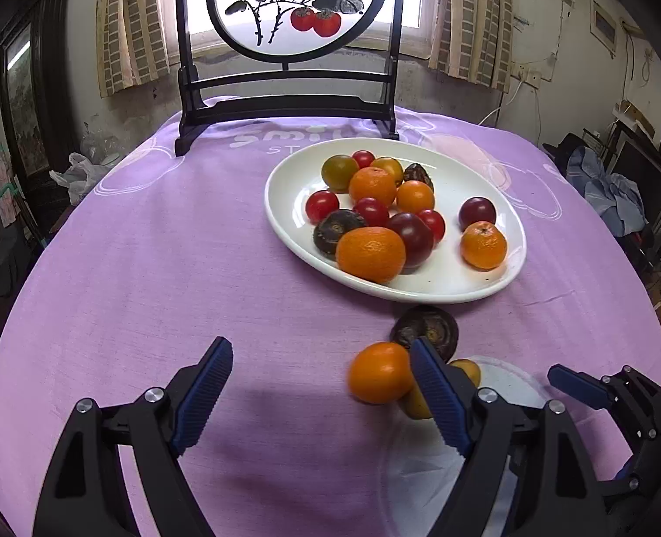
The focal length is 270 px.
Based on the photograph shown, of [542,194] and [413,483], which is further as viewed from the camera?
[542,194]

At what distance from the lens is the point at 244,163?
1.020 feet

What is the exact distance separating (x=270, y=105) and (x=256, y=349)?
39.7 cm

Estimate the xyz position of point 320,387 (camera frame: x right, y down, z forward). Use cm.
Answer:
(-0.6, 7.1, 15.0)

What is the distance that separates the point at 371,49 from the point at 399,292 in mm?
1018

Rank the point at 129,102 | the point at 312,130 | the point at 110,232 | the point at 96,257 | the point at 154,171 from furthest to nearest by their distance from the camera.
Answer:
the point at 129,102
the point at 312,130
the point at 154,171
the point at 110,232
the point at 96,257

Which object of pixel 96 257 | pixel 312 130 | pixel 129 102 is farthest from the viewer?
pixel 129 102

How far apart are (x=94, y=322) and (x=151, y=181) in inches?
8.32

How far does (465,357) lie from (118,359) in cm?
24.9

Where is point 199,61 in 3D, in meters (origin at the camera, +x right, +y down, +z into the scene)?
(-0.499, -0.811, 0.717)

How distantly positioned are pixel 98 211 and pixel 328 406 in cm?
34.1

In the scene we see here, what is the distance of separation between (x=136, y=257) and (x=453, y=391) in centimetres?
25.9

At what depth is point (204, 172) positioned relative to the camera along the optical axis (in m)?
0.29

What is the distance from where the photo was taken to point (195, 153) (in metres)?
0.35

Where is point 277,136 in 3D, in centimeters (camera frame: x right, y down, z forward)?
(-8.0, -20.2, 37.1)

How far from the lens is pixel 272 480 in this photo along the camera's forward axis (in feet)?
0.36

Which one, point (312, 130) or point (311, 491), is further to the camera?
point (312, 130)

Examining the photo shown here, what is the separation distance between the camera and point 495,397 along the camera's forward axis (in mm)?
68

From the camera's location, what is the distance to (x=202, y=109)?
1.225 ft

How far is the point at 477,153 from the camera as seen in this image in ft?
1.25

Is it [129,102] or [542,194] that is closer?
[542,194]

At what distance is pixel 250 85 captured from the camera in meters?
0.83

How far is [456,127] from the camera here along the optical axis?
446 mm
